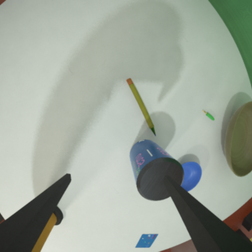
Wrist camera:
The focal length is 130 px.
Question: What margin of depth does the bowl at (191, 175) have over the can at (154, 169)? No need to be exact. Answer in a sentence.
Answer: Depth-wise, the bowl at (191, 175) exceeds the can at (154, 169) by 5 inches.

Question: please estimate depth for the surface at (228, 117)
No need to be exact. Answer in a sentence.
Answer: Along the camera's viewing axis, the surface at (228, 117) is 11 inches out.

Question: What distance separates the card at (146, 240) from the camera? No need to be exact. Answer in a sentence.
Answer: The camera is separated from the card at (146, 240) by 12 inches.

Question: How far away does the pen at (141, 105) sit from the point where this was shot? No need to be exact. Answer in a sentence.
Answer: The pen at (141, 105) lies at roughly 10 inches from the camera.

